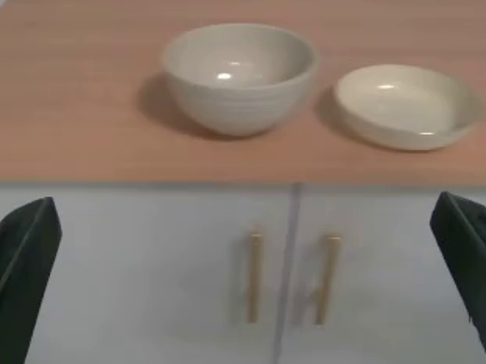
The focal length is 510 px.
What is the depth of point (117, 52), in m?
0.647
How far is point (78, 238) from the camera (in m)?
0.546
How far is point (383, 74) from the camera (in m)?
0.549
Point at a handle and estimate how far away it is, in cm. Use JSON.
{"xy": [332, 241], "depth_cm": 52.6}
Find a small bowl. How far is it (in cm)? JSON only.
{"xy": [238, 64], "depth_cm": 53.3}
